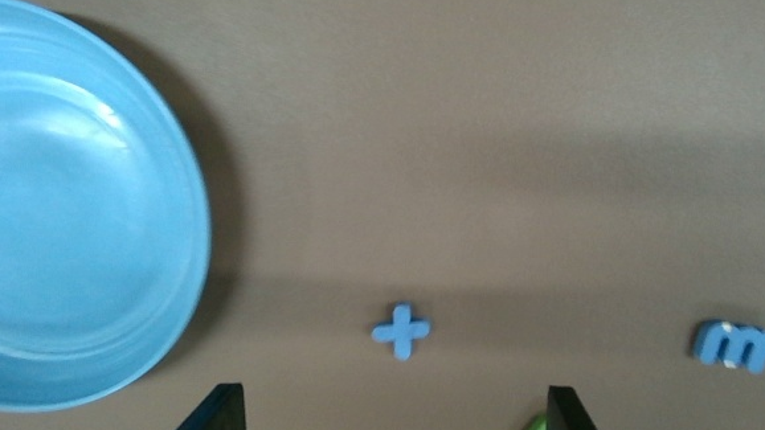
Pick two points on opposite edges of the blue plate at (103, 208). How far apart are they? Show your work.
Physical span: about 16.8 cm
Opposite edges: (105, 44), (105, 394)
Span in the image = 394 - 44 = 350 px
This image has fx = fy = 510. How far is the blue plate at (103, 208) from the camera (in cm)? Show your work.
Depth = focal length * physical span / span in the image = 510 * 16.8 / 350 = 24.5 cm
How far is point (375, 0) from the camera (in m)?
0.245
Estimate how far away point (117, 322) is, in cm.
26.8
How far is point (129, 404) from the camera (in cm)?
28.6
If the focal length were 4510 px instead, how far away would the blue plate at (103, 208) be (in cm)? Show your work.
Depth = focal length * physical span / span in the image = 4510 * 16.8 / 350 = 216.5 cm
